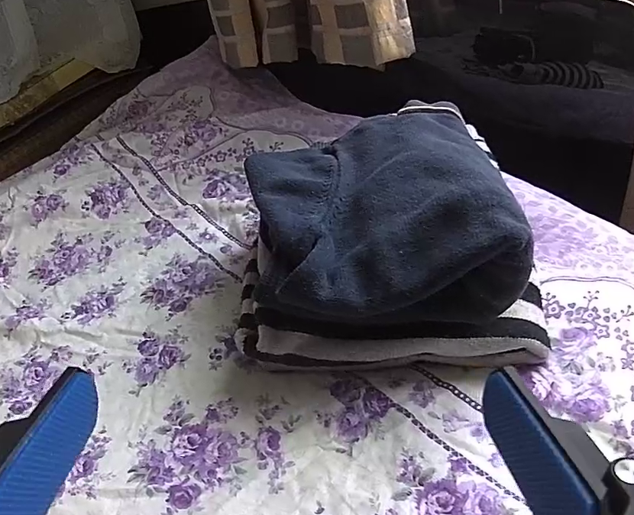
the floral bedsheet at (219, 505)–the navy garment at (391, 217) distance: 19.9 cm.
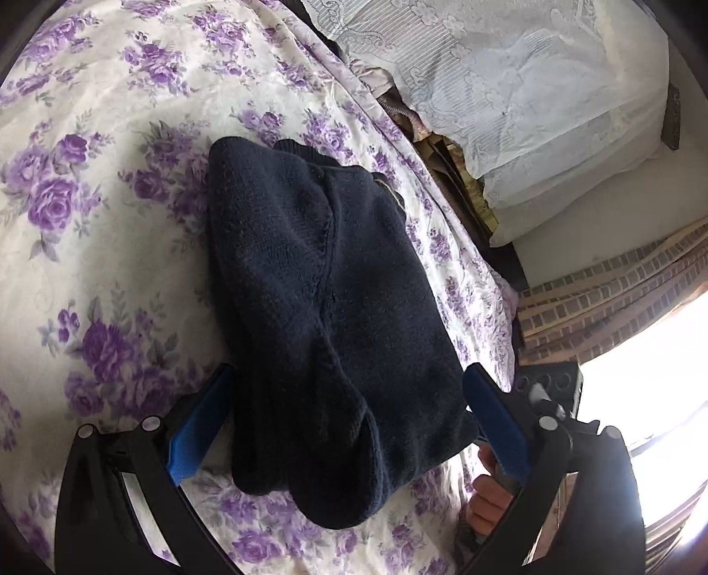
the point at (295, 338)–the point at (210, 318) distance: 4.3 cm.
